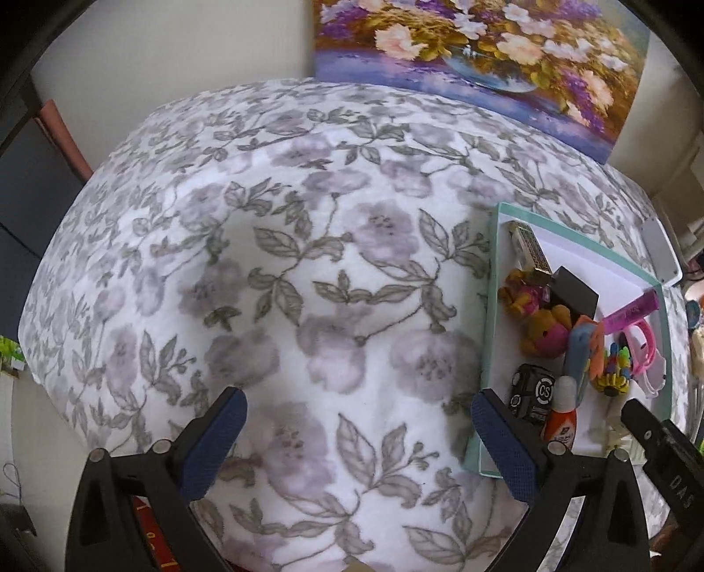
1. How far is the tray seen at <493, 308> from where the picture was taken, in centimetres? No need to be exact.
I'd say 18cm.
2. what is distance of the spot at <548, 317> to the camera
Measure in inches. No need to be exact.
6in or so.
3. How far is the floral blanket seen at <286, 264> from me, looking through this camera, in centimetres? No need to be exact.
The floral blanket seen at <286, 264> sits about 22cm away.
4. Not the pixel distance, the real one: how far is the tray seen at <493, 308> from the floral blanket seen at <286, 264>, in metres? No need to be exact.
Looks like 0.17m.
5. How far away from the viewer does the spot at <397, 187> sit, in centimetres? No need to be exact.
It's about 25cm away.
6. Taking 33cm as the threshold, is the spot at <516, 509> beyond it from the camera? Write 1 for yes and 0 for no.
0
